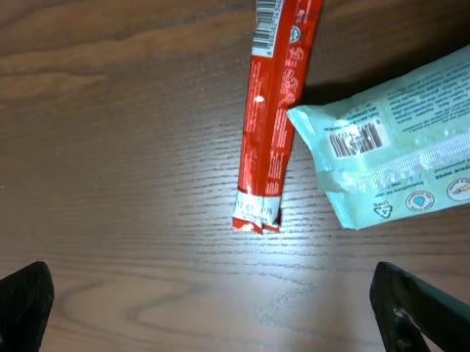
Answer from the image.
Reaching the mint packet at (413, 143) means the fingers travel 9.8 centimeters right, 2.2 centimeters up and 7.3 centimeters forward.
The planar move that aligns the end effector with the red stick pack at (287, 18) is 3.9 centimeters right and 7.7 centimeters up.
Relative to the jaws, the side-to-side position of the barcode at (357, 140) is 7.5 centimeters right.
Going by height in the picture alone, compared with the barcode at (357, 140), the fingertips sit lower.
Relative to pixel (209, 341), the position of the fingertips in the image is higher.
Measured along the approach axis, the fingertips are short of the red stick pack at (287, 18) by 10.3 centimeters.
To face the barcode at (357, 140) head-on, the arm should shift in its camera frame up.
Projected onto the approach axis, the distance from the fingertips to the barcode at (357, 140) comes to 8.0 centimeters.
